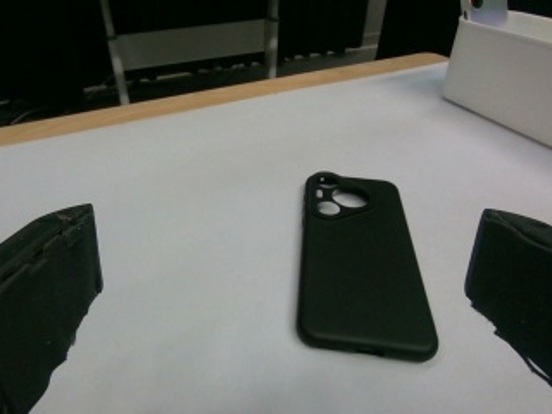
Tell me the depth offset from the case at column 361, row 264 to the surface at column 159, row 78.
Answer: The depth gap between the case at column 361, row 264 and the farther surface at column 159, row 78 is 187.1 cm.
how much further back is the surface at column 14, row 159 compared to the surface at column 159, row 245
Answer: Along the optical axis, the surface at column 14, row 159 is offset behind the surface at column 159, row 245 by 7.8 cm.
